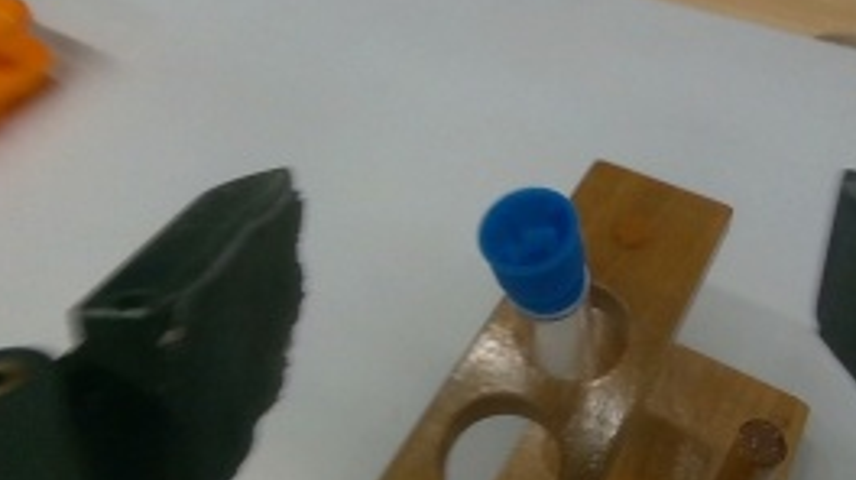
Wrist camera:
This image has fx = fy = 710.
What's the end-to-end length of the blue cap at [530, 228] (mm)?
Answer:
About 21 millimetres.
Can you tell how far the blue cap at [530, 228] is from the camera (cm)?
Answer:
About 11.4 centimetres.
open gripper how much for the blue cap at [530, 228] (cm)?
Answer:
About 1.5 centimetres.
